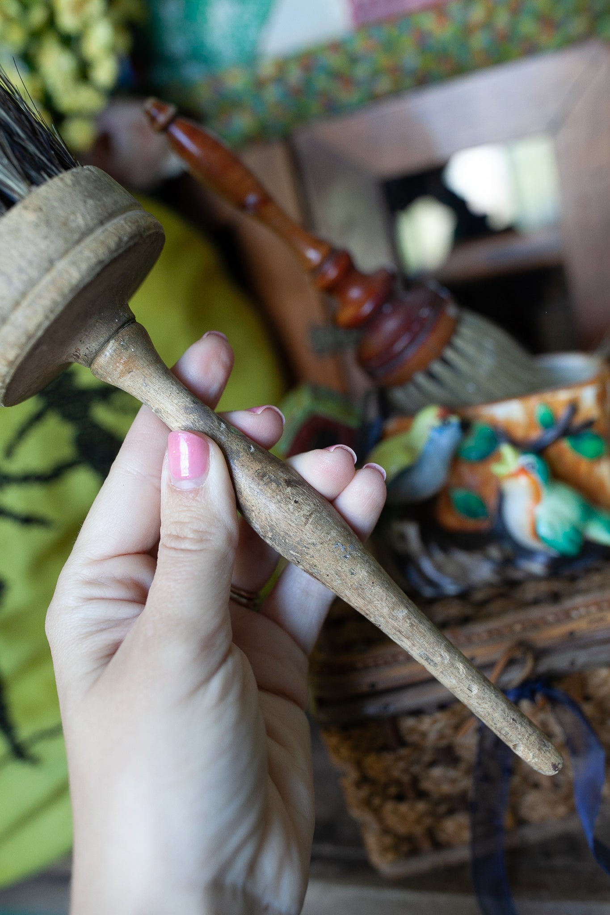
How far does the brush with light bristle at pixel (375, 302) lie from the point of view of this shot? approximately 16.0 inches
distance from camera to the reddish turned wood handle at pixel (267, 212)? approximately 16.0 inches
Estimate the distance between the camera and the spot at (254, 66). approximately 18.5 inches
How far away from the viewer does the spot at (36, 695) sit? approximately 15.6 inches
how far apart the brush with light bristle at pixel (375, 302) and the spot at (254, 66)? approximately 6.1 inches
